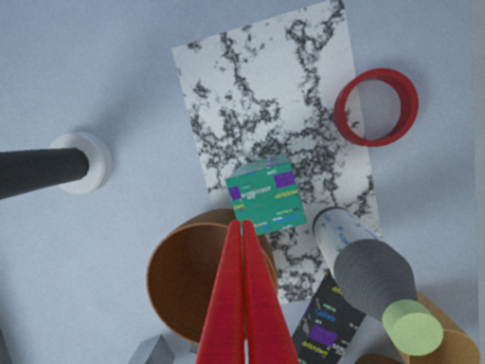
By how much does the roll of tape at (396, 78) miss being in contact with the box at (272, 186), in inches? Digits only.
3.1
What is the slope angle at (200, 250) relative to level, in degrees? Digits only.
0
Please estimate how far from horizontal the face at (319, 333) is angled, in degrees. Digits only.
0
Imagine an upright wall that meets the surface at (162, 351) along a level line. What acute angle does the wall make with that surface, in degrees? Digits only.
0
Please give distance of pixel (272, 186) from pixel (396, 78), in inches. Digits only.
8.4
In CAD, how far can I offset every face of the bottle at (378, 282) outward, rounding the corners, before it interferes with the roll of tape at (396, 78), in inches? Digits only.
3.4
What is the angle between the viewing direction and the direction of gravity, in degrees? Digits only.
11
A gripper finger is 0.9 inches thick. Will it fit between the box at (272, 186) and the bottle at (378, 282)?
Yep.
